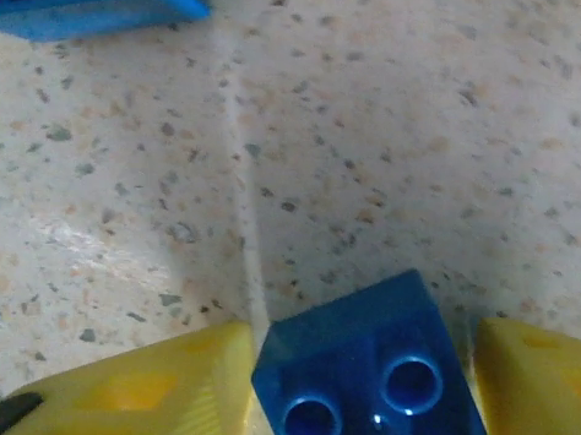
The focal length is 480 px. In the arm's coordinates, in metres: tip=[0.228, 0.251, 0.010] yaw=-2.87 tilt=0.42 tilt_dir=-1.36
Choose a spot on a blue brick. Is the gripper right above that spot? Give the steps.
Blue brick: at (373, 387)
Where the gripper would land: (363, 343)
Error right in the image ≈ 0.001 m
Error up in the image ≈ 0.002 m
Image right, in the arm's axes = (cos(yaw), sin(yaw)) = (cos(-2.87), sin(-2.87)) = (-0.963, -0.268)
Image up, in the arm's axes = (-sin(yaw), cos(yaw)) = (0.268, -0.963)
Move = error right × image right + error up × image up = 0.001 × (-0.963, -0.268) + 0.002 × (0.268, -0.963) = (0.000, -0.002) m
New position = tip + move = (0.228, 0.251) + (0.000, -0.002) = (0.228, 0.249) m
Distance to move = √(0.000² + (-0.002)²) = 0.002 m
Lined up (within 0.02 m)? 0.002 < 0.02, so yes
